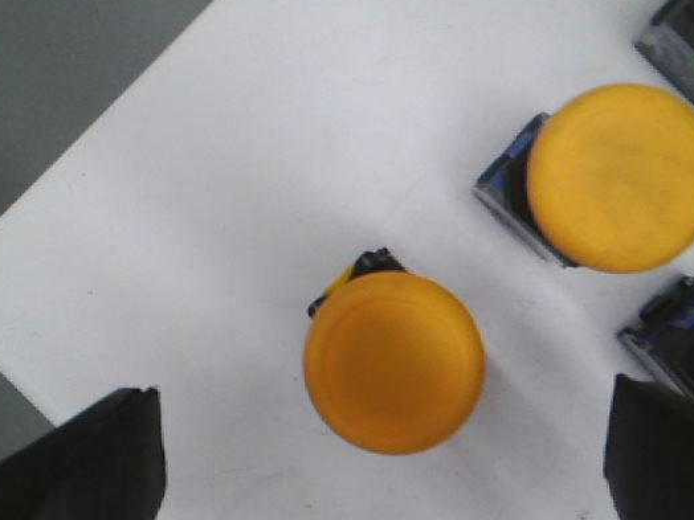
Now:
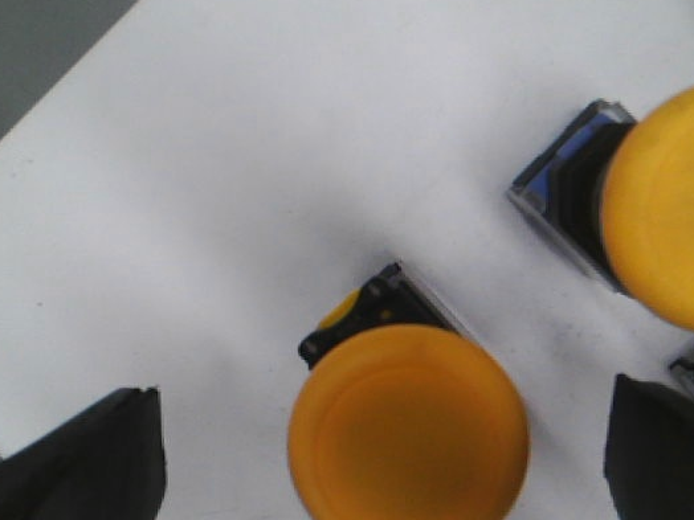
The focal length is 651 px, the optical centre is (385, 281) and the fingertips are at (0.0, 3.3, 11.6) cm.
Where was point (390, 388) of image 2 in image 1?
[376, 317]
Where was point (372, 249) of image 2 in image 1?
[366, 240]
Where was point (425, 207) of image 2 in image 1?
[408, 205]
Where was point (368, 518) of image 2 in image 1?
[366, 416]
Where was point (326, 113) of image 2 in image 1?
[324, 132]
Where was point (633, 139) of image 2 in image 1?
[546, 129]
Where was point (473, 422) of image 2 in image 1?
[441, 339]
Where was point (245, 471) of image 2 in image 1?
[262, 434]
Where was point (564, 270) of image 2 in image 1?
[526, 255]
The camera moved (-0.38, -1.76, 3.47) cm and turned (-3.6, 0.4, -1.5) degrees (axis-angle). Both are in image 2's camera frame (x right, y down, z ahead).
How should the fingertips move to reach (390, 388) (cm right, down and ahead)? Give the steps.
Same point in image 1: (376, 317)
Lens distortion: small
Without the rotation = (376, 317) rotated by (3.6, -0.4, 1.5) degrees = (371, 276)
Disparity in y = 276 − 388 = -112 px
Pixels from centre = 276 − 281 = -5 px
Depth = (focal length × move down − pixels from centre × move ahead) / disparity = (651 × (-1.76) − (-5) × 3.47) / (-112) = (-1145.76 − (-17.35)) / (-112) = -1128.41 / (-112) = 10.1 cm
Right of the camera = (x − centre x) × depth / focal length = (390 − 385) × 10.1 / 651 = 0.1 cm
Down from the camera = (y − centre y) × depth / focal length = (388 − 281) × 10.1 / 651 = 1.7 cm
Offset = (right, down, depth) − fingertips = (0.1, 1.7, 10.1) − (0.0, 3.3, 11.6) = (0.1, -1.6, -1.5) cm
If I closed now, would that point be between the fingertips? no
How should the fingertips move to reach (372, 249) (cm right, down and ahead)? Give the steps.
Same point in image 1: (366, 240)
Lens distortion: small
Without the rotation = (366, 240) rotated by (3.6, -0.4, 1.5) degrees = (363, 198)
Disparity in y = 198 − 249 = -51 px
Pixels from centre = 198 − 281 = -83 px
Depth = (focal length × move down − pixels from centre × move ahead) / disparity = (651 × (-1.76) − (-83) × 3.47) / (-51) = (-1145.76 − (-288.01)) / (-51) = -857.75 / (-51) = 16.8 cm
Right of the camera = (x − centre x) × depth / focal length = (372 − 385) × 16.8 / 651 = -0.3 cm
Down from the camera = (y − centre y) × depth / focal length = (249 − 281) × 16.8 / 651 = -0.8 cm
Offset = (right, down, depth) − fingertips = (-0.3, -0.8, 16.8) − (0.0, 3.3, 11.6) = (-0.3, -4.1, 5.2) cm
If I closed now, would that point be between the fingertips? no
